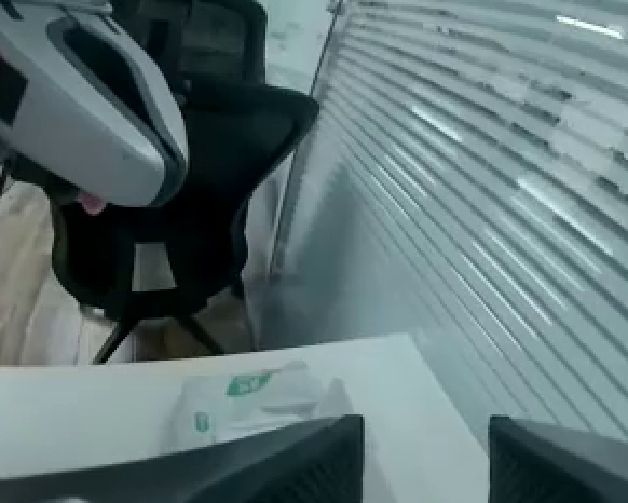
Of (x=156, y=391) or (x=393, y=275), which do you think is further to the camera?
(x=393, y=275)

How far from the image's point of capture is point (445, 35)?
357 millimetres

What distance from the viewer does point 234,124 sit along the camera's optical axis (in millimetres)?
527

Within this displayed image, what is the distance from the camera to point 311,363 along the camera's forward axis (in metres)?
0.33

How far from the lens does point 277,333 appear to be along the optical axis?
1065 millimetres

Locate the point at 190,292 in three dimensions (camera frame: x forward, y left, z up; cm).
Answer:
(89.4, 32.7, -10.6)

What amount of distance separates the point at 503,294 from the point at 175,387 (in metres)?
0.30

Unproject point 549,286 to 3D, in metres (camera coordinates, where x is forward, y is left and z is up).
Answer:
(0.231, -0.199, -0.031)

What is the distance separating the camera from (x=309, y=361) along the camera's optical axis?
12.97 inches

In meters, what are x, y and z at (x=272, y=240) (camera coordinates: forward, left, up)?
(1.026, 0.124, 0.032)

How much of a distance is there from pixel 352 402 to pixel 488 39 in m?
0.41

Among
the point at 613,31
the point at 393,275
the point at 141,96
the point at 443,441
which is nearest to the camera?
the point at 141,96

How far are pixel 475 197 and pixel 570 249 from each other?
12.3 cm

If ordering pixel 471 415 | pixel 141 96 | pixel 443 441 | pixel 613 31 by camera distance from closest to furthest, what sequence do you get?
pixel 141 96 → pixel 613 31 → pixel 443 441 → pixel 471 415

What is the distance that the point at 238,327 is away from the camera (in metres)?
1.47

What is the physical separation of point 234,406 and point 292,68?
3.070 ft

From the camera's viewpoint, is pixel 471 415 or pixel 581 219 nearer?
pixel 581 219

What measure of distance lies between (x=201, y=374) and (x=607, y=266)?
345 millimetres

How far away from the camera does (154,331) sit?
1.32m

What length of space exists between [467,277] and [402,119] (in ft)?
0.84

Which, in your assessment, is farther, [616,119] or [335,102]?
[335,102]

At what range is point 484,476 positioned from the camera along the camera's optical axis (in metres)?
0.24

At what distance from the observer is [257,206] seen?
48.07 inches
